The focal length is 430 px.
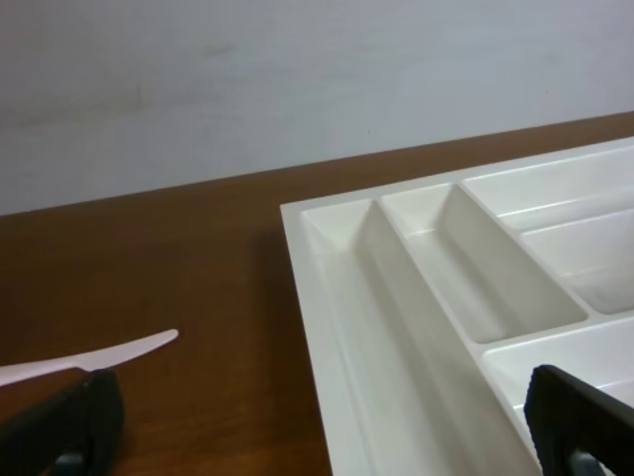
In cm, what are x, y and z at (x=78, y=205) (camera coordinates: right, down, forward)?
(-33.7, -4.6, 61.2)

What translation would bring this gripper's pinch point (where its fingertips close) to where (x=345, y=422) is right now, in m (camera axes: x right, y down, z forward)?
(0.013, 0.061, 0.124)

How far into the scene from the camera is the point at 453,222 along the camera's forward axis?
0.414 m

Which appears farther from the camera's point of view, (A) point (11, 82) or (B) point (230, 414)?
(A) point (11, 82)

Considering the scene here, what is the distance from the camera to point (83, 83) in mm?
546

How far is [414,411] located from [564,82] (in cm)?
55.2

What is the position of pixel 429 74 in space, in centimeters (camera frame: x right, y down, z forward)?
(15.4, -22.2, 57.8)

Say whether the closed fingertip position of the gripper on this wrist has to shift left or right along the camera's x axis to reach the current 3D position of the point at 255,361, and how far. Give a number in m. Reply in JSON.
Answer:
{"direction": "left", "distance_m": 0.048}

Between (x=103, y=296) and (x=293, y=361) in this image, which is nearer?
(x=293, y=361)

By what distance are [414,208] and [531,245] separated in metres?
0.117

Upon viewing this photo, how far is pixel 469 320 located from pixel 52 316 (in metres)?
0.375

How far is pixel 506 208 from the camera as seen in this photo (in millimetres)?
436

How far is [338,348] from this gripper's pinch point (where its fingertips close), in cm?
17.1

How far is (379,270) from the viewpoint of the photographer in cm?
39.6

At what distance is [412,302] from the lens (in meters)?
0.324

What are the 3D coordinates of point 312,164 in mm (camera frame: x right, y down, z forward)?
(-6, -106, 624)

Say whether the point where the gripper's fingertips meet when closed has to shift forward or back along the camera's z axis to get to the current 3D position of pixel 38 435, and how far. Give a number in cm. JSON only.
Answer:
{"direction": "back", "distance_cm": 2.5}

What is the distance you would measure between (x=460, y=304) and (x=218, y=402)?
0.199 meters

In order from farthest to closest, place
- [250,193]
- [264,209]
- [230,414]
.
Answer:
[250,193] > [264,209] > [230,414]

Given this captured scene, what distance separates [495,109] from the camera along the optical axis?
0.611 metres

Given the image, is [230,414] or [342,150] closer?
[230,414]

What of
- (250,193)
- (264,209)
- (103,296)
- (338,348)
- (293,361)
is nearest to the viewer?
(338,348)

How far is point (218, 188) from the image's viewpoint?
0.597 metres

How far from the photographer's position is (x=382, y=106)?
595 millimetres

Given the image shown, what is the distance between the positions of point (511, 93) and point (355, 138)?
0.231 m

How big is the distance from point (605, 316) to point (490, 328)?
0.082 metres

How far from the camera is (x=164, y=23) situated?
520 mm
